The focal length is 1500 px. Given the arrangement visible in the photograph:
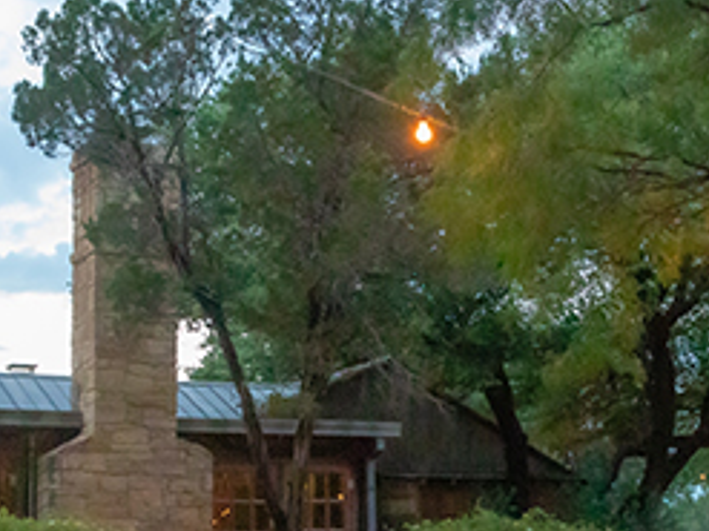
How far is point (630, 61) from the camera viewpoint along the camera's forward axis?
8.26m

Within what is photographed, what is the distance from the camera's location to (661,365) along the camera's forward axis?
65.7 feet

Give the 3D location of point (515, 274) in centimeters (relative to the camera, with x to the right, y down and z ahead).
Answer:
(84, 5, 777)

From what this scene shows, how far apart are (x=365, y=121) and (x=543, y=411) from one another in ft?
28.8

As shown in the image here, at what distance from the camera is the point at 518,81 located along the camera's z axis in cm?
755

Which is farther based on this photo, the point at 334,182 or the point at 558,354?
the point at 558,354

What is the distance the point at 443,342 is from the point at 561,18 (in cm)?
1194

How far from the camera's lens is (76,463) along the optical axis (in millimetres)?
14450

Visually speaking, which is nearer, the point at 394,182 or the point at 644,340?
the point at 394,182

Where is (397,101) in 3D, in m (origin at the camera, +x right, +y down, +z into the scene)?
(0.30, -1.12, 10.30)

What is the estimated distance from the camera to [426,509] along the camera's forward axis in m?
20.5

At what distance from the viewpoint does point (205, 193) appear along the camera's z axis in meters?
13.3

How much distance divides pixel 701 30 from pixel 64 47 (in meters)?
7.22

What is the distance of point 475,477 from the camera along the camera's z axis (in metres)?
20.8

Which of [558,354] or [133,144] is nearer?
[133,144]

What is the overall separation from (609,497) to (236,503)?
6442 mm

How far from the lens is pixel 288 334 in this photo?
1350 cm

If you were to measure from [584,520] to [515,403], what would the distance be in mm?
2278

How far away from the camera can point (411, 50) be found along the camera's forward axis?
8.38 meters

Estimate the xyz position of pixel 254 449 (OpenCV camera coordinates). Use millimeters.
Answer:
(-911, 1678, 13683)

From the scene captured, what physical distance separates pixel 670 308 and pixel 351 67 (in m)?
8.17
